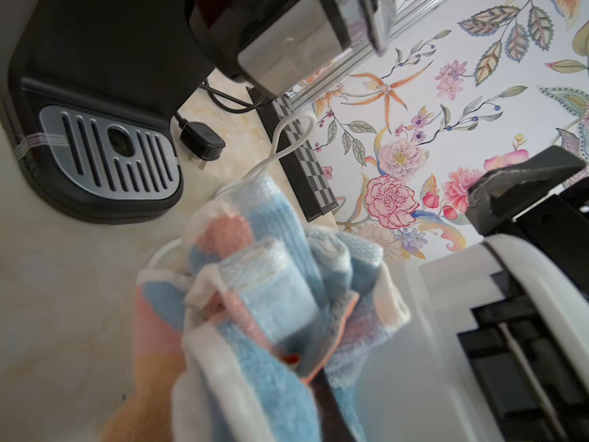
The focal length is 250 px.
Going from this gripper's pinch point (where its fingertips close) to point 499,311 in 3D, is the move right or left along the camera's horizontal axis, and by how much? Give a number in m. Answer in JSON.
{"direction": "right", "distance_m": 0.073}

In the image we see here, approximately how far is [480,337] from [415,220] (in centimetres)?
67.8

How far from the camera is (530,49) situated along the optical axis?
1.966ft

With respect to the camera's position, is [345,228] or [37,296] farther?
[345,228]

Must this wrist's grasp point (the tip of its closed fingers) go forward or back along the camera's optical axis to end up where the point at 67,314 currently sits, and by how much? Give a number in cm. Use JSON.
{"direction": "forward", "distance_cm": 5.2}

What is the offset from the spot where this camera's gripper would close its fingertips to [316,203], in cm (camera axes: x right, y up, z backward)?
(5.0, 8.5, -43.6)

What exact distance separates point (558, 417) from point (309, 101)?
2.905 ft

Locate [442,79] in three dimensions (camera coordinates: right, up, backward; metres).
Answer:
(0.399, 0.358, -0.678)

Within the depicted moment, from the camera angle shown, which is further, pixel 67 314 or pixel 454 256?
pixel 67 314

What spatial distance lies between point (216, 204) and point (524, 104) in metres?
0.82

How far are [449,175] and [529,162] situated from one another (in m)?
0.61

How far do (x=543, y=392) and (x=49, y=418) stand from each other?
0.21 metres

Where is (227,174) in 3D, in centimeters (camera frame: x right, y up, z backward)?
(-9.8, 6.4, -35.3)

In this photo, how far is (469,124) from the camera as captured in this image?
652mm

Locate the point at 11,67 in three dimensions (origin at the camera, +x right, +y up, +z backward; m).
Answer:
(-0.179, 0.091, -0.147)

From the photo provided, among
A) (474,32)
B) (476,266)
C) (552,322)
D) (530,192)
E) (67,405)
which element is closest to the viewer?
(552,322)

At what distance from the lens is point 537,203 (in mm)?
175

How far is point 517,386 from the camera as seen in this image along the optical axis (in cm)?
7.9

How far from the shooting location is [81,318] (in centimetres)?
15.4

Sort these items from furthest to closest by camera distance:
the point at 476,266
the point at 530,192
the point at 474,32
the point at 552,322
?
the point at 474,32 → the point at 530,192 → the point at 476,266 → the point at 552,322

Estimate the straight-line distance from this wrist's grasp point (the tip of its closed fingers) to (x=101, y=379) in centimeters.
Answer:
13.6

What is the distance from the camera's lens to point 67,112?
0.17 meters

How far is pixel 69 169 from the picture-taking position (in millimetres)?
157

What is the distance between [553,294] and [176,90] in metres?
0.27

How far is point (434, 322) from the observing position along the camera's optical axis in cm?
9.5

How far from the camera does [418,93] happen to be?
70.4 centimetres

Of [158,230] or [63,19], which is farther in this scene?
[158,230]
